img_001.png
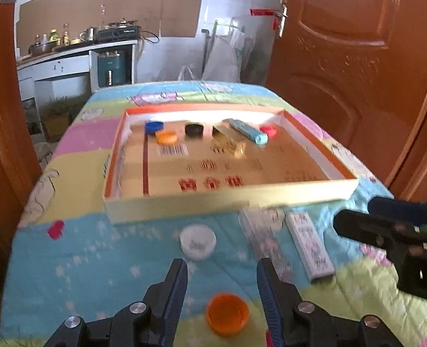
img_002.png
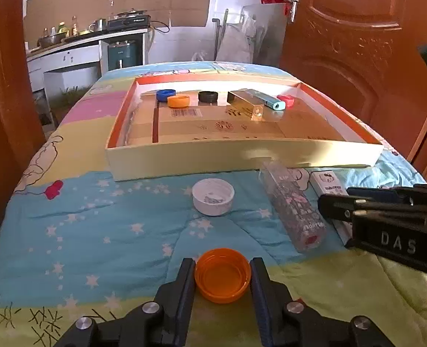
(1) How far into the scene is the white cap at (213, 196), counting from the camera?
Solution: Approximately 16.4 cm.
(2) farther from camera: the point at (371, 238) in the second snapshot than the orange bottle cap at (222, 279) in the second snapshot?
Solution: No
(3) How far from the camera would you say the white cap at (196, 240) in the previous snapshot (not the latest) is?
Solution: Roughly 18.6 cm from the viewpoint.
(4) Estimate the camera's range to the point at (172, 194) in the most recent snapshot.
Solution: Approximately 17.5 cm.
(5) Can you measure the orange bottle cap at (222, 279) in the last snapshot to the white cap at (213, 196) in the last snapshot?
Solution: 6.7 cm or so.
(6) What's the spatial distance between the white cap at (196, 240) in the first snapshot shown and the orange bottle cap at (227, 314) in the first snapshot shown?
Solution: ~6.8 cm
